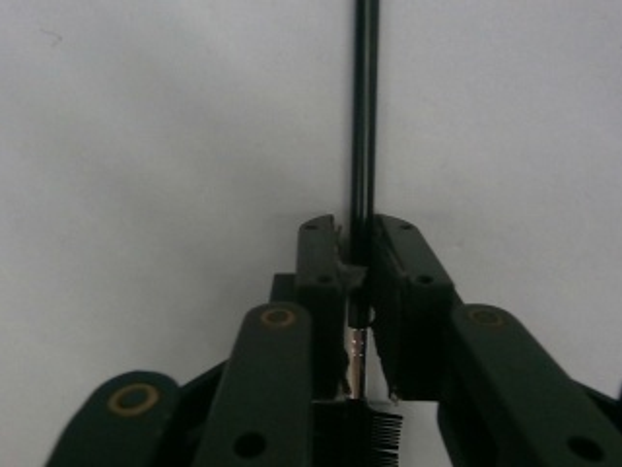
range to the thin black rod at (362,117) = 10.0 cm
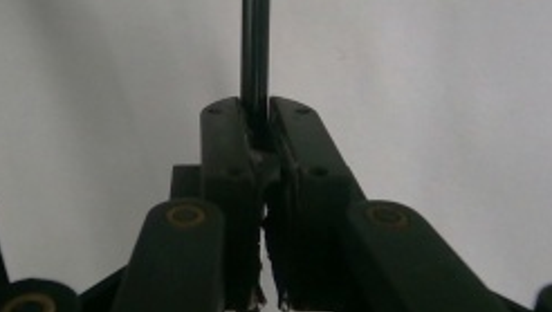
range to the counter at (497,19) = 18.6 cm
